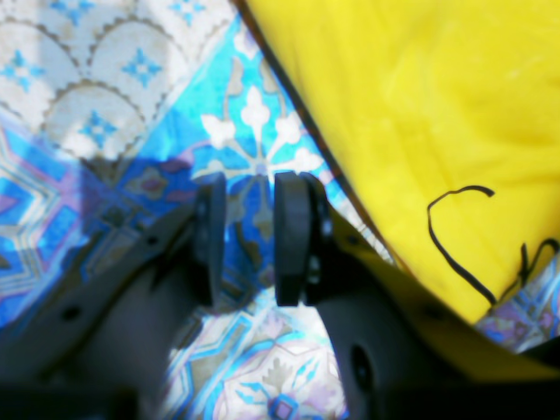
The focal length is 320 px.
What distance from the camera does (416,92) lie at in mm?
138

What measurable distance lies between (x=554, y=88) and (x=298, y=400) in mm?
202

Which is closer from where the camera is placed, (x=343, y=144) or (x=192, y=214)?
(x=192, y=214)

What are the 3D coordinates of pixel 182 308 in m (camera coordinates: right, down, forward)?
(-0.030, 0.030, 0.095)

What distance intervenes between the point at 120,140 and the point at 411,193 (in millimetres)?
129

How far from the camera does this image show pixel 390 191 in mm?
150

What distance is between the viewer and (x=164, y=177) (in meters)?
0.125

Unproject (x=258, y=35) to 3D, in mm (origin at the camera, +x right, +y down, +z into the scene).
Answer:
(-9, -70, 128)

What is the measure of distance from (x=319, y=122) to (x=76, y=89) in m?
0.091

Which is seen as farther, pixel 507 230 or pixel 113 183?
pixel 507 230

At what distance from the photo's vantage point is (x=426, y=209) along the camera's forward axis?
0.158 metres

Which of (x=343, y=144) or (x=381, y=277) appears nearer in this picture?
(x=381, y=277)

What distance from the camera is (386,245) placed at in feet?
0.540

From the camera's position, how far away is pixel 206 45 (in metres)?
0.121

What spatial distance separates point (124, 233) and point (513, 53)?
0.617ft

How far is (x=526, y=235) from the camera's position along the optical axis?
175 mm

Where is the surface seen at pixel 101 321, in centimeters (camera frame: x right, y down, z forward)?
(-3.4, 2.2, 5.9)

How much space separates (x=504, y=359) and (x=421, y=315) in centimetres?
1.4

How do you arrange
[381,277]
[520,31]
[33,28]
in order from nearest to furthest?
1. [381,277]
2. [33,28]
3. [520,31]

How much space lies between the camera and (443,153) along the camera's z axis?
0.496ft

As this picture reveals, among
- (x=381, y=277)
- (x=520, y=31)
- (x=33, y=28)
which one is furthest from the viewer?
(x=520, y=31)

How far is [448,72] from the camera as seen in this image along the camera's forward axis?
14.1 centimetres

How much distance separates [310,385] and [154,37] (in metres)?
0.179
